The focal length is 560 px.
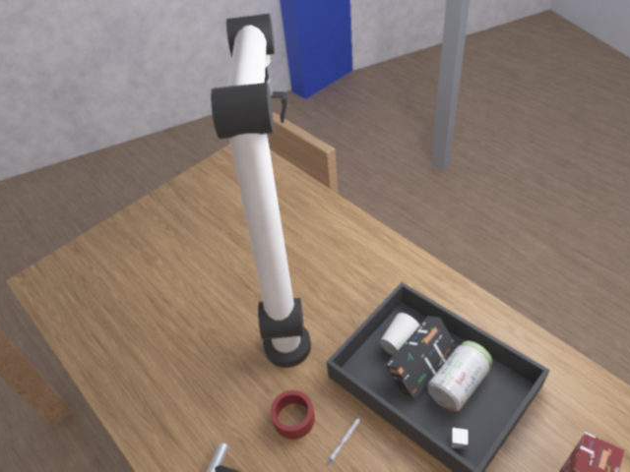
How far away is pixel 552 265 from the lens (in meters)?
2.389

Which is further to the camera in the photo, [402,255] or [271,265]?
[402,255]

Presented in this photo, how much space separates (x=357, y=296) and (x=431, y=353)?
28.1 cm

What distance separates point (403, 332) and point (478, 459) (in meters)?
0.318

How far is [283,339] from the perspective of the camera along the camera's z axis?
134.6cm

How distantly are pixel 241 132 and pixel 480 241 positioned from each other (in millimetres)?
1750

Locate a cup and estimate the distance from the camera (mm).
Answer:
(399, 332), 1357 mm

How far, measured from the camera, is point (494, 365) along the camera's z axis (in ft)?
4.457

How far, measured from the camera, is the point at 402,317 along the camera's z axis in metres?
1.384

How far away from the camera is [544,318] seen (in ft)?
7.282

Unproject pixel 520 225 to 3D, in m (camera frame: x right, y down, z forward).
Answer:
(0.924, -0.046, 2.551)

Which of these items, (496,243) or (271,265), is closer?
(271,265)

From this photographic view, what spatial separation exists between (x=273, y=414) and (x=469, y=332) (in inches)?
20.08

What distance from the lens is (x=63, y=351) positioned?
4.878ft

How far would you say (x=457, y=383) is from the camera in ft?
4.084

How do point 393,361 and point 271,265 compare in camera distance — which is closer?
point 271,265

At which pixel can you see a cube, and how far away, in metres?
[459,439], 1.215 metres

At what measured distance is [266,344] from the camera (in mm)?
1410

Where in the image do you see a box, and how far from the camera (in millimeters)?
(421, 356), 1308 millimeters

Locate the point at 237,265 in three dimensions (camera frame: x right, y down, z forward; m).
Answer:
(-0.227, 0.086, 1.641)
